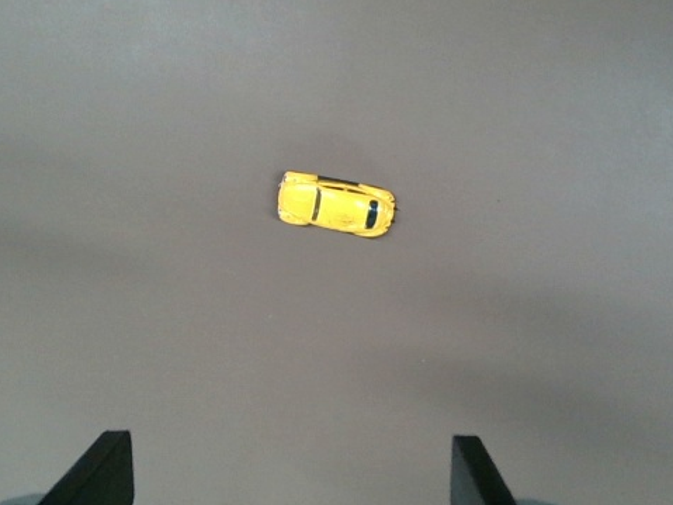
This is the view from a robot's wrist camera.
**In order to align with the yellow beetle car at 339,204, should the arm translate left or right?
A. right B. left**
A

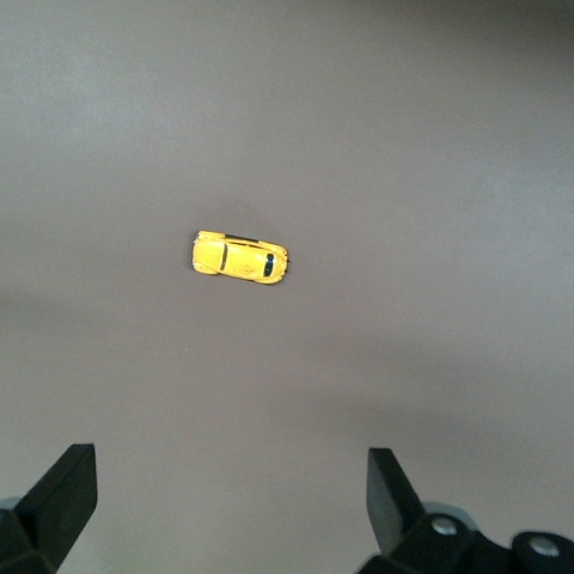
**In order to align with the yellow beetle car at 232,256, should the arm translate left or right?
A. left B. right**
A

